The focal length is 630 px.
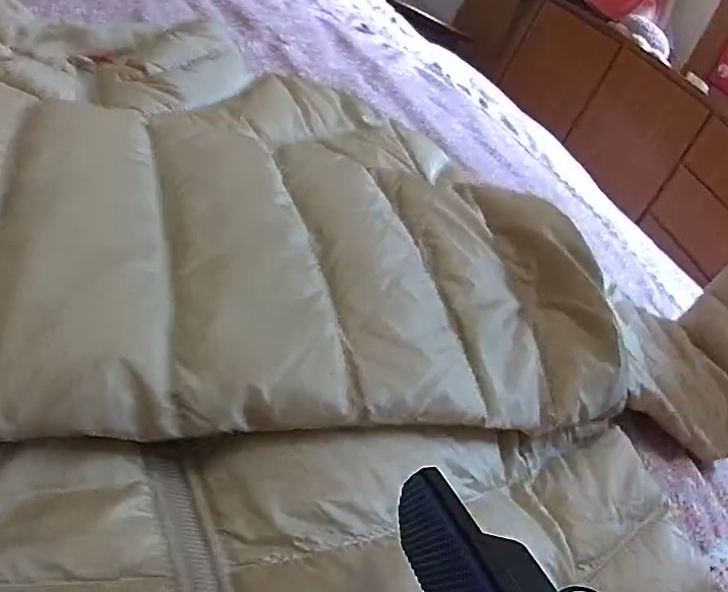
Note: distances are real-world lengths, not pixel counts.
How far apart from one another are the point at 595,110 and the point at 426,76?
1.111 meters

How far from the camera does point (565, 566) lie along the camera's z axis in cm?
18.2

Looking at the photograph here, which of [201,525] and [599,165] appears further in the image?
[599,165]

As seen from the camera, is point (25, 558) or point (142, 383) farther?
point (142, 383)

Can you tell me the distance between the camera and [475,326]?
8.32 inches

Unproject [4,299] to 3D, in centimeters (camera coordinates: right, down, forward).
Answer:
(-7.8, 0.0, 11.9)

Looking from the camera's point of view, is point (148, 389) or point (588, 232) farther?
point (588, 232)

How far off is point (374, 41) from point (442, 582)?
0.901 m

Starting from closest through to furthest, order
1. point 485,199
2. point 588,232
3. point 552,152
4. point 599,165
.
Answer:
point 485,199, point 588,232, point 552,152, point 599,165

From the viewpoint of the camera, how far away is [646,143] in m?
1.596

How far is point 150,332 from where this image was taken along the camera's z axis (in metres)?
0.136

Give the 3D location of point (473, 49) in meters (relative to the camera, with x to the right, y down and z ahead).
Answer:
(0.446, -0.888, 2.148)

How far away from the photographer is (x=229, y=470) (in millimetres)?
138

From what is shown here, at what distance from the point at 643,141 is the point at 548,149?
93.6 centimetres

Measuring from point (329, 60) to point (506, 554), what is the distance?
0.591 metres

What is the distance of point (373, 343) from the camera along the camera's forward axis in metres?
0.176

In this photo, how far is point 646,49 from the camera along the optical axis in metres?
1.652

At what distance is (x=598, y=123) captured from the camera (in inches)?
67.86

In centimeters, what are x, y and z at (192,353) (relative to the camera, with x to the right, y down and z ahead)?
(-4.0, 1.3, 14.0)

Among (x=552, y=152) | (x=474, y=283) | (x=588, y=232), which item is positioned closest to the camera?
(x=474, y=283)

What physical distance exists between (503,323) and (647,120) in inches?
65.30

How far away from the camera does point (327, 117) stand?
1.046ft
